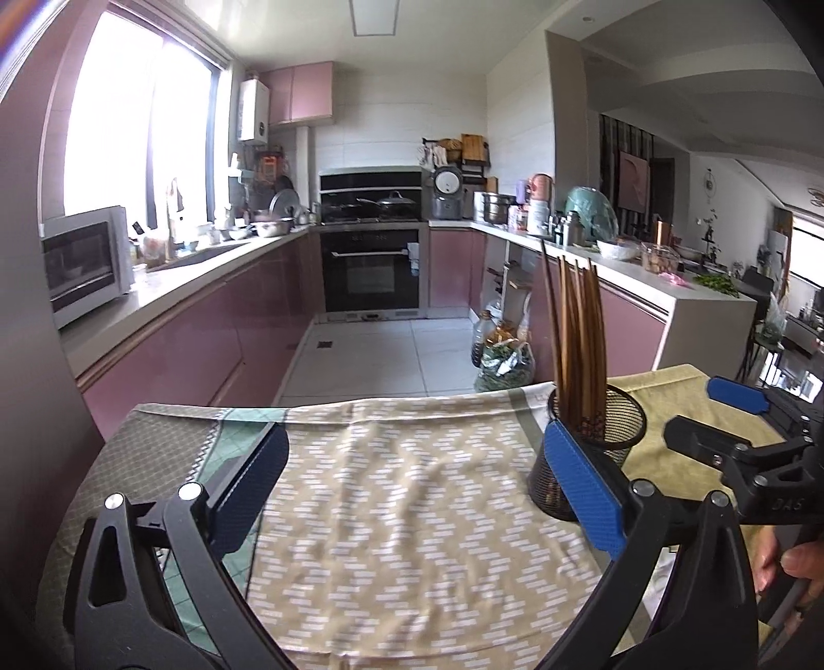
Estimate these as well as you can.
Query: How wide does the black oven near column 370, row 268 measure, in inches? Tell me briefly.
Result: The physical width of the black oven near column 370, row 268 comes out to 29.5 in.
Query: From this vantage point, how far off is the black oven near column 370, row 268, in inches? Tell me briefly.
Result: The black oven near column 370, row 268 lies at roughly 95.2 in from the camera.
